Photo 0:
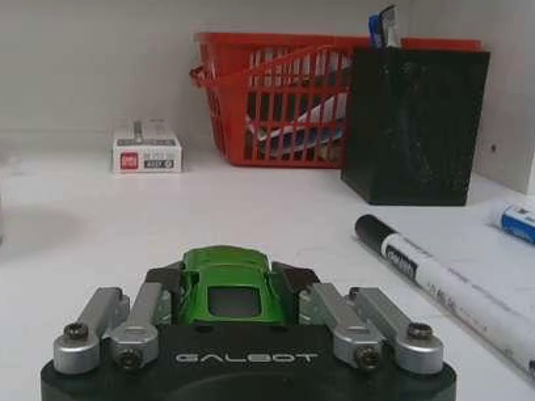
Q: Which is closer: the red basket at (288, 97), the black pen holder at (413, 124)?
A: The black pen holder.
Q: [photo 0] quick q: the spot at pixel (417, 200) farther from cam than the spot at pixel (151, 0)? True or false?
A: False.
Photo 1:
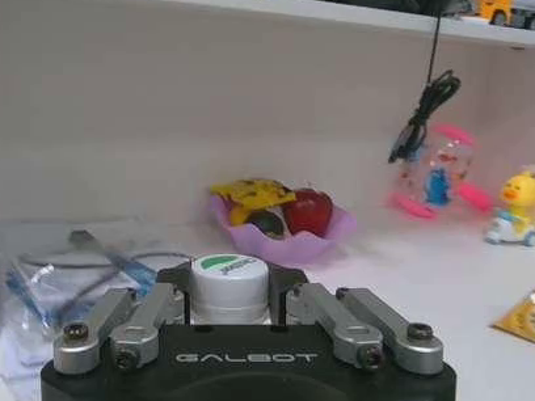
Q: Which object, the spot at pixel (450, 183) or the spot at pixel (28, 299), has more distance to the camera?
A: The spot at pixel (450, 183).
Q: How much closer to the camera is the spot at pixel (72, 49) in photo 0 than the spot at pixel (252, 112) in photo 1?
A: 29cm.
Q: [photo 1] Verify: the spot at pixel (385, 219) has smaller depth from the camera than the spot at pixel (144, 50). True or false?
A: False.
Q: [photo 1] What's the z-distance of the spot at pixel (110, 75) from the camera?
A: Approx. 67cm.
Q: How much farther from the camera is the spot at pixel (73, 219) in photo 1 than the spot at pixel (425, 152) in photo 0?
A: 35cm.
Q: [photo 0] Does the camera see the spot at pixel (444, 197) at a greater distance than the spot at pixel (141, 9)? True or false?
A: False.
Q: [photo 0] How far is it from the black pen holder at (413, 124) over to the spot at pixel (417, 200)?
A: Approx. 5cm.
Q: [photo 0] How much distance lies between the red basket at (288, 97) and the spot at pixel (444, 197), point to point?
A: Approx. 14cm.
